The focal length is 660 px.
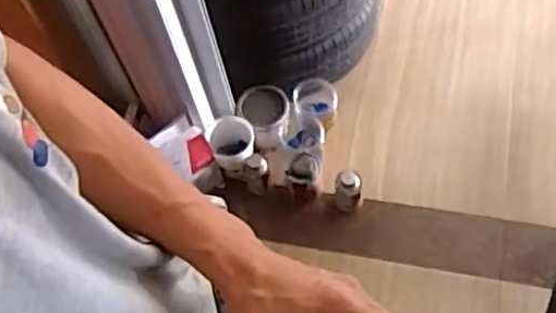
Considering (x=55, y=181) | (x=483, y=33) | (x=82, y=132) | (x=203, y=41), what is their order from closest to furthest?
(x=55, y=181), (x=82, y=132), (x=203, y=41), (x=483, y=33)

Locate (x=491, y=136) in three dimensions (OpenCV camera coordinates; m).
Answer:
(0.546, -0.050, 1.664)

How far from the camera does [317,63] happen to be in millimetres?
1644

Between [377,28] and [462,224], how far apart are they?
616mm

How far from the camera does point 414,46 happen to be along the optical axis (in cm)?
186.5

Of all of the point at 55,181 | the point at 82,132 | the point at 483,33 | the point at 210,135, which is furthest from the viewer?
the point at 483,33

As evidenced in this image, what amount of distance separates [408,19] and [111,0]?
36.52 inches

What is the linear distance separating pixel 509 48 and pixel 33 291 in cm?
170.7

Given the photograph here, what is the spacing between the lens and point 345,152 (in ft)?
5.572

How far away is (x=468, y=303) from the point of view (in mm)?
1468

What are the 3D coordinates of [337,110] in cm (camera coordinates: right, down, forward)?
(15.2, -11.5, 166.9)

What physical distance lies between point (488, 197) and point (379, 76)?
451 mm

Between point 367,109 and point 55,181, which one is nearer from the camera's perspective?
point 55,181

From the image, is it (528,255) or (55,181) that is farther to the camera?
(528,255)

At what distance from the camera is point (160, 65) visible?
142.5 centimetres

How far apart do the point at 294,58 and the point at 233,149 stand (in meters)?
0.269

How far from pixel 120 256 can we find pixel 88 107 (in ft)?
0.392

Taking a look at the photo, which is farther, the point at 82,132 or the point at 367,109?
the point at 367,109

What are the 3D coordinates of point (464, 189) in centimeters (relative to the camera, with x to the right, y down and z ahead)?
(46.2, 8.1, 160.1)

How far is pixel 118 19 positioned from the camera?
1335 mm

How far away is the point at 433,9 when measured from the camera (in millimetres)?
1909

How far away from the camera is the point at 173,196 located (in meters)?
0.461

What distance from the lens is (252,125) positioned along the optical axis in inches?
63.64
